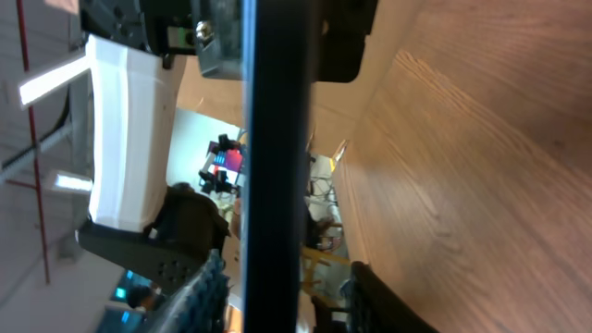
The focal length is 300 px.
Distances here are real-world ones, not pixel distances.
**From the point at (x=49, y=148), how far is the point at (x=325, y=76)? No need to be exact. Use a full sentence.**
distance from the point at (x=49, y=148) to the point at (x=325, y=76) is roughly 407 centimeters

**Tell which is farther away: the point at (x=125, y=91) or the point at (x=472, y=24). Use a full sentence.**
As for the point at (x=125, y=91) and the point at (x=472, y=24), the farther away is the point at (x=472, y=24).

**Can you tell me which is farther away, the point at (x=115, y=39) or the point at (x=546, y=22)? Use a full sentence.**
Of the point at (x=115, y=39) and the point at (x=546, y=22), the more distant from the viewpoint is the point at (x=546, y=22).

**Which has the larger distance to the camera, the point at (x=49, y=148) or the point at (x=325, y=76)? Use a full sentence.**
Of the pair the point at (x=49, y=148) and the point at (x=325, y=76), the one farther out is the point at (x=49, y=148).

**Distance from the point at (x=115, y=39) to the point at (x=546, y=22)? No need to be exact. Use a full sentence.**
A string stretched from the point at (x=546, y=22) to the point at (x=115, y=39) would measure 49 centimeters.

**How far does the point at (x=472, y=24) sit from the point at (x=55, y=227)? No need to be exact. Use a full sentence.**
Measured point to point, the point at (x=55, y=227) and the point at (x=472, y=24) are 486 centimeters apart.

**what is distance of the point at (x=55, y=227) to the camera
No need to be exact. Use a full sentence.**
The distance from the camera to the point at (x=55, y=227) comes out to 384 centimeters.

